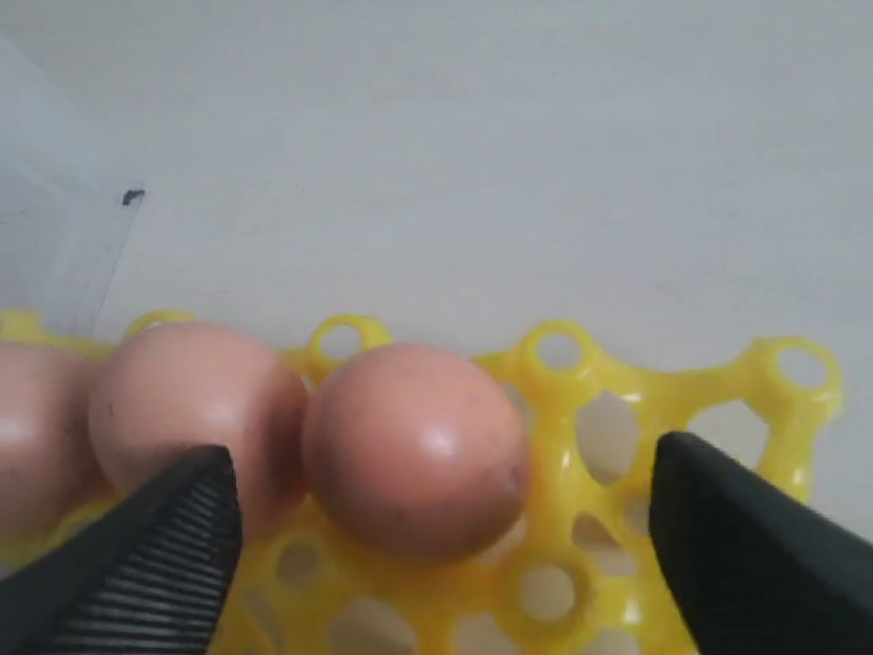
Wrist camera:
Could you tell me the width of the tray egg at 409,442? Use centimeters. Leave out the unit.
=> 4.4
